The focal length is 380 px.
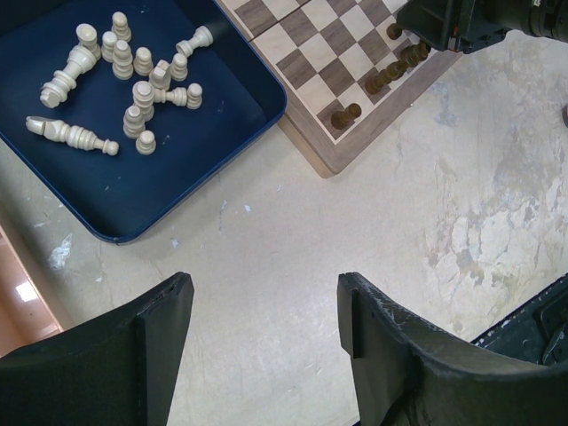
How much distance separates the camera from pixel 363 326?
11.4cm

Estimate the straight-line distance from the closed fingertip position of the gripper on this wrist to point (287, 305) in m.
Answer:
0.21

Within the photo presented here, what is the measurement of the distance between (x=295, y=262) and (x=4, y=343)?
0.23m

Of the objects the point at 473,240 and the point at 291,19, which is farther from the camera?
the point at 473,240

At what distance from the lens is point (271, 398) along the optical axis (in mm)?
338

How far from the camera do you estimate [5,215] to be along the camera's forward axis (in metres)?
0.28

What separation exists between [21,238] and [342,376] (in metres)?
0.30

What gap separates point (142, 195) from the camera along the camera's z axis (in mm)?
318

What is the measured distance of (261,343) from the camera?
341mm

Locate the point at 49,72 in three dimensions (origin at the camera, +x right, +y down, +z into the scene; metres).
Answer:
(-0.186, -0.111, 0.303)

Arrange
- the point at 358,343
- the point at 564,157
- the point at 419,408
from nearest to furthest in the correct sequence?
the point at 419,408 < the point at 358,343 < the point at 564,157

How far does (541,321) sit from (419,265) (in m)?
0.19

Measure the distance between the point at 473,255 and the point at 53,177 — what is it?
433mm

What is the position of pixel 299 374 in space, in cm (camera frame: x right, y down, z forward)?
(1.5, 14.9, 35.0)

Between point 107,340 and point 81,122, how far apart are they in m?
0.28

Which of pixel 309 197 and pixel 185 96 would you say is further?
pixel 309 197

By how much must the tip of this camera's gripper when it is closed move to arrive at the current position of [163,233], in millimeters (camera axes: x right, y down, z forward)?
(-96, -9, 174)

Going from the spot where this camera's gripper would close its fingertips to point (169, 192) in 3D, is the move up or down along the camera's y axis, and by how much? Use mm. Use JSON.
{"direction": "up", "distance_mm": 44}

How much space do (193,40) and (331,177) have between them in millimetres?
179

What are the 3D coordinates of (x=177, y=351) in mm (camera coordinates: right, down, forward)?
(-35, 46, 125)

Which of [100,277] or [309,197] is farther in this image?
[309,197]

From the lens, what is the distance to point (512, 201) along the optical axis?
0.48 metres

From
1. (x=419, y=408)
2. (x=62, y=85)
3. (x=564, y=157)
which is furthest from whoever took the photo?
(x=564, y=157)

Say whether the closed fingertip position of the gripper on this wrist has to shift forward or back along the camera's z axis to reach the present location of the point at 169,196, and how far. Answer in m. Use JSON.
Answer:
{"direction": "forward", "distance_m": 0.177}

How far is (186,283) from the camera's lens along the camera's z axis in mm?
138

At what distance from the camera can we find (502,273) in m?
0.46

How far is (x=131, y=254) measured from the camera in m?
0.31
